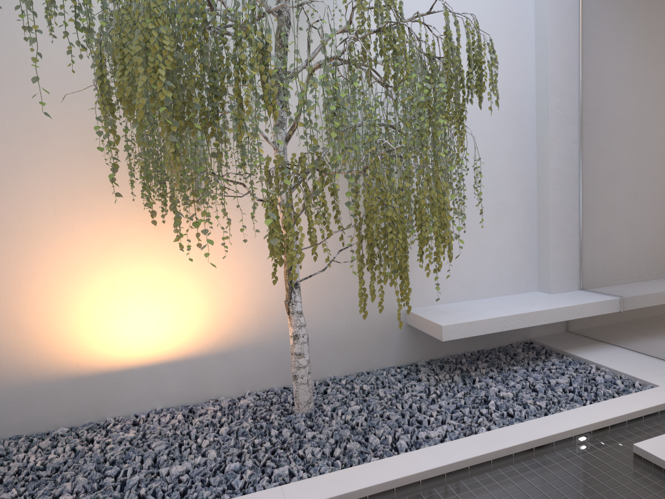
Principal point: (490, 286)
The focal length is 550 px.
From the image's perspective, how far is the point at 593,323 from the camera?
441 centimetres

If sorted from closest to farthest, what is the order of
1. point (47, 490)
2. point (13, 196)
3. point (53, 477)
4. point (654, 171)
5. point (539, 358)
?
1. point (47, 490)
2. point (53, 477)
3. point (13, 196)
4. point (654, 171)
5. point (539, 358)

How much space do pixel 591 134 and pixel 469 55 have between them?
173cm

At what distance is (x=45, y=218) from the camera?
298cm

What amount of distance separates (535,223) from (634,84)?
127 centimetres

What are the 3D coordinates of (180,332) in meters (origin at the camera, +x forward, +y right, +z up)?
(3.36, -1.88, -0.29)

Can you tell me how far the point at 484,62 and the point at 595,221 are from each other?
1.80 metres

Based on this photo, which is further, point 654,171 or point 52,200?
point 654,171

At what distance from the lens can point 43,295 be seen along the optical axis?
119 inches

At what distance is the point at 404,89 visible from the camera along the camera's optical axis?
93.9 inches

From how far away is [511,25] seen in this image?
4149mm

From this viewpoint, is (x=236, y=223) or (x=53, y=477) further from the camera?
(x=236, y=223)

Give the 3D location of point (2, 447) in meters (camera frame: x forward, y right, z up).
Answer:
(2.89, -2.54, -0.85)

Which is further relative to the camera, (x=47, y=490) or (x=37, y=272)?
(x=37, y=272)

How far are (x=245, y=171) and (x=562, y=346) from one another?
8.69 feet

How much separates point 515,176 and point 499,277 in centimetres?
80

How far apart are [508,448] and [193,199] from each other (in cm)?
226

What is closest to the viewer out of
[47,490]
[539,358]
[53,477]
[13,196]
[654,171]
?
[47,490]

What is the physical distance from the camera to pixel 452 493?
2.26 metres

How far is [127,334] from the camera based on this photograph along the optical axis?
10.6ft

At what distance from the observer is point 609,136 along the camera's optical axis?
4.03 meters

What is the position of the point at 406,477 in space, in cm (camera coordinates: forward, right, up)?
(233, -32, -81)

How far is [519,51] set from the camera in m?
4.20
